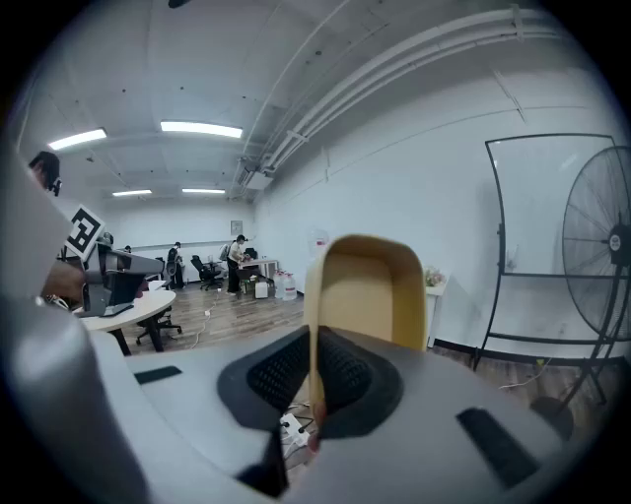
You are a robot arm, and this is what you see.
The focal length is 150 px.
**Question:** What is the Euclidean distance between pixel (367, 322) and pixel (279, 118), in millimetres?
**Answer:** 3381 mm.

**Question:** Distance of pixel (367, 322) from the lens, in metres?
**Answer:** 0.142 m.

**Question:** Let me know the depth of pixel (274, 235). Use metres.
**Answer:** 3.949 m.

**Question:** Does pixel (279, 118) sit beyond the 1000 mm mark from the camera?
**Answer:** Yes.

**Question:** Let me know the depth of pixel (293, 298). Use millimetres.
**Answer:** 2922 mm.

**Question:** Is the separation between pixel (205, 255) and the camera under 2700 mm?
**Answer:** No.

